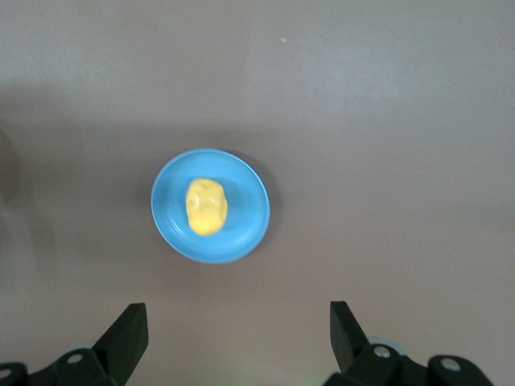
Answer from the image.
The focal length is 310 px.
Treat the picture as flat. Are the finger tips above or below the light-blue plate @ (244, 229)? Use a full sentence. The finger tips appear below the light-blue plate @ (244, 229) in the picture.
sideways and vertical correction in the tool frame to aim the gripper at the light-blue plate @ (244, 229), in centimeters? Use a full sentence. Aligning the claw with the light-blue plate @ (244, 229) in gripper coordinates takes 1.2 centimeters to the left and 4.3 centimeters down.
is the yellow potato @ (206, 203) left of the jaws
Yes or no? Yes.
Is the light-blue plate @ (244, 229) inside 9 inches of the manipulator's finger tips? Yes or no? No.
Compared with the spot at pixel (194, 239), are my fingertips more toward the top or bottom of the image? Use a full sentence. The fingertips are closer to the bottom edge than the spot at pixel (194, 239).
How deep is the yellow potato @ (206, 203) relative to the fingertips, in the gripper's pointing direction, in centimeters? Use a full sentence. Projected onto the approach axis, the distance from the fingertips to the yellow potato @ (206, 203) comes to 31.3 centimeters.
